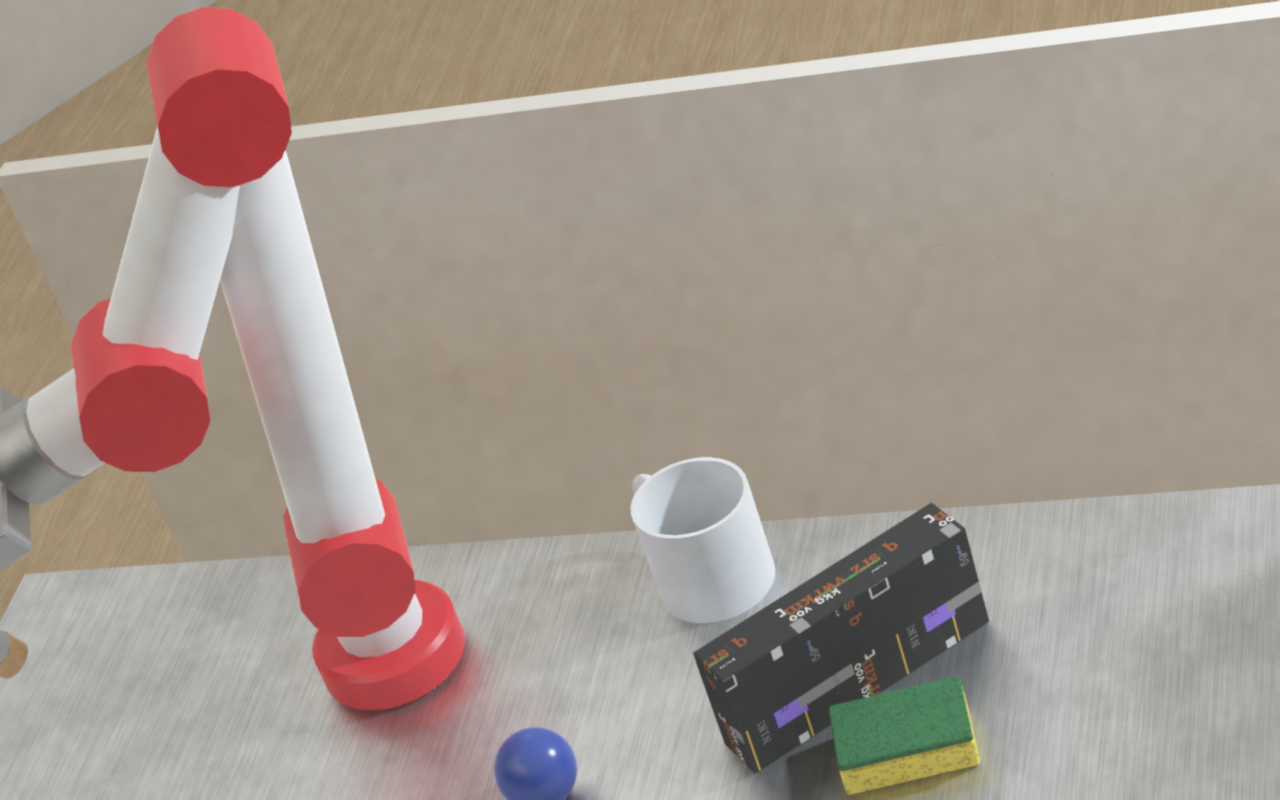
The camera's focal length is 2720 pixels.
The point at (324, 609) lies at roughly 6.3 feet from the camera.
The estimated depth of the box @ (842, 636) from the camera is 5.9 feet.
The ball @ (535, 766) sits 6.0 feet from the camera.
The depth of the point at (678, 555) is 6.3 feet.
The point at (573, 760) lies at roughly 6.0 feet from the camera.
The depth of the point at (404, 635) is 6.5 feet.
The distance from the camera to the sponge @ (903, 735) is 5.8 feet.
